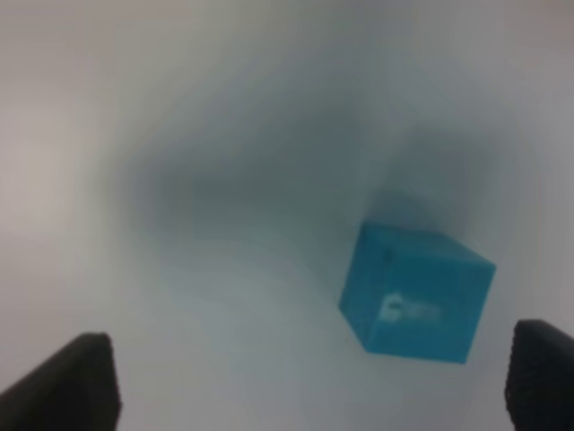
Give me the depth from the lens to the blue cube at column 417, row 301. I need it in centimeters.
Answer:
19.4 cm
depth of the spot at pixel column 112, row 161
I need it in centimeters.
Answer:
20.0 cm
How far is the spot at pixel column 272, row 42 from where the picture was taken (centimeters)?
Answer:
20.1 cm
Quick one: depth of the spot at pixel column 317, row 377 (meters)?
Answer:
0.233 m
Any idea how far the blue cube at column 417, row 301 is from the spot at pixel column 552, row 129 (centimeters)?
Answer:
9.8 cm
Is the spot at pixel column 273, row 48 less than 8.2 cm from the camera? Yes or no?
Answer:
no
